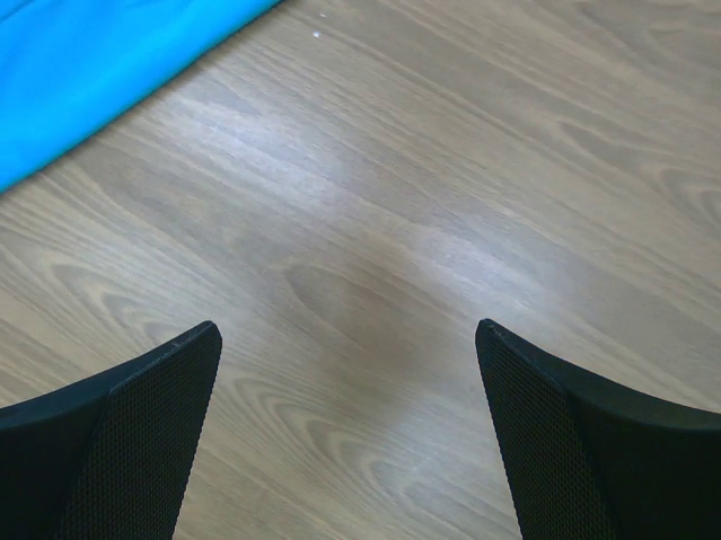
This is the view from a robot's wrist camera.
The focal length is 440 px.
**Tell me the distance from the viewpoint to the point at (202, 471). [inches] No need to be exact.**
10 inches.

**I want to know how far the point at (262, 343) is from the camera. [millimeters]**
Maybe 248 millimeters.

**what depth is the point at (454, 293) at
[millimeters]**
It's 238 millimeters away.

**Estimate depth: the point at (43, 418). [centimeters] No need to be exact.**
Approximately 7 centimeters.

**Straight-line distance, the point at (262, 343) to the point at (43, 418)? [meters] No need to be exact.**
~0.18 meters

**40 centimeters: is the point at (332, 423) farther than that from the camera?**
No.

